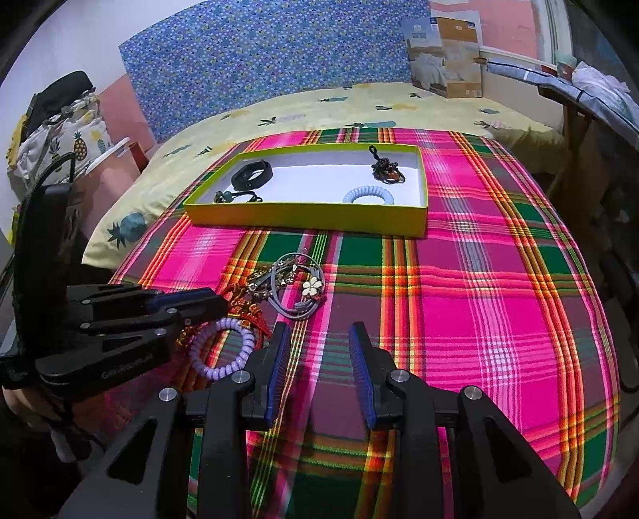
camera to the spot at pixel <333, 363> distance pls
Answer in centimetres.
15.0 centimetres
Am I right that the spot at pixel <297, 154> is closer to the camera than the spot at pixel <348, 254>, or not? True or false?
false
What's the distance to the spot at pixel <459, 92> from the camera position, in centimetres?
94.9 centimetres
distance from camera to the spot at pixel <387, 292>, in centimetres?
18.0 centimetres
